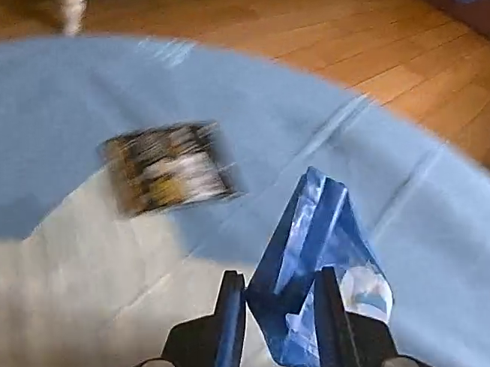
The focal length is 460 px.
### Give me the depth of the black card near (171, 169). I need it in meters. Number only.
0.243

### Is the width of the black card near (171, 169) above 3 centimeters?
yep

